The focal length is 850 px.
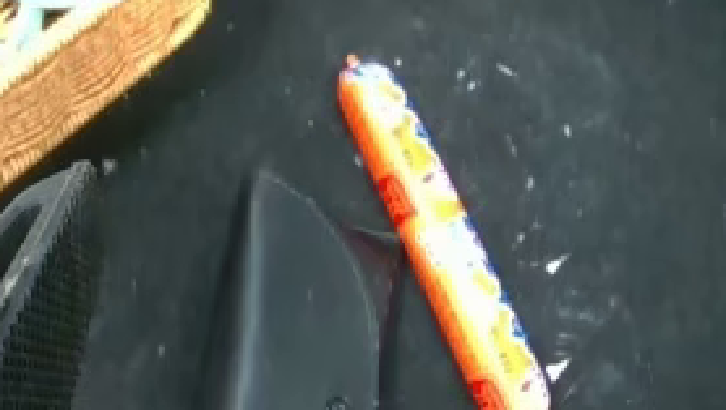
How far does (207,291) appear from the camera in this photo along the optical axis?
0.333m

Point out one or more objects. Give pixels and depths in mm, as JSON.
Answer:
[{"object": "sausage", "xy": [442, 252], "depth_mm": 331}]

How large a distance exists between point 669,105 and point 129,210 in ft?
0.841

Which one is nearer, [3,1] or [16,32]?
[16,32]

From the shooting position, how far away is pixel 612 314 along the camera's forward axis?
359 millimetres

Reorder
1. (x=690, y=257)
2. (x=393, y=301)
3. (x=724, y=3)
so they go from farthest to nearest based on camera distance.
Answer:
(x=724, y=3) → (x=690, y=257) → (x=393, y=301)

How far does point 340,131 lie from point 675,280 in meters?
0.160

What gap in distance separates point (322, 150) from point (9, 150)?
0.126 meters

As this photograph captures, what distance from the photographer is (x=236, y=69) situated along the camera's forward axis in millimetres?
374

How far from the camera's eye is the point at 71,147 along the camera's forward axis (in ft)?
1.136

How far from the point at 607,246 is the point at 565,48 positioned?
102mm

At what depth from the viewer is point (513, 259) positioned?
361mm

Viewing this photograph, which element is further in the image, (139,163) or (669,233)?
(669,233)

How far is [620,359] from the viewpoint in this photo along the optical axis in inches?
13.85

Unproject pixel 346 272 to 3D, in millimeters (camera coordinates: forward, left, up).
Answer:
(311, 6, -25)

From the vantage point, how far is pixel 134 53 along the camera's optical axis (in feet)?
1.136

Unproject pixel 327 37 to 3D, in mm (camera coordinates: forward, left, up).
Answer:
(388, 16, 77)

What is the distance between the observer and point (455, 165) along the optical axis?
1.223ft
